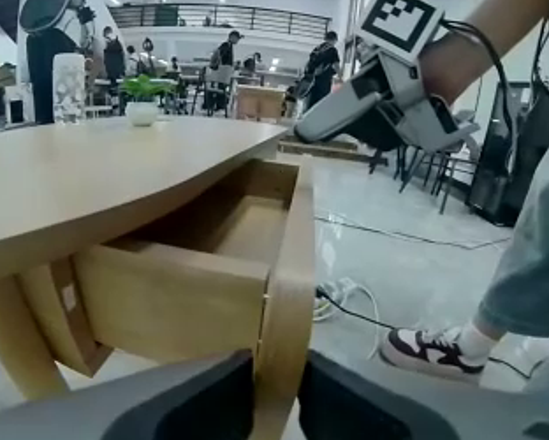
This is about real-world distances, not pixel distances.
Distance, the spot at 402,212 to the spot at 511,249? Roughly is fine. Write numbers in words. one hundred thirty-three centimetres
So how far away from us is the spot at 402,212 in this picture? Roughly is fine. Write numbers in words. one hundred sixty-six centimetres
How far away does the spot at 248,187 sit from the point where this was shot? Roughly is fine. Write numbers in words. forty-two centimetres
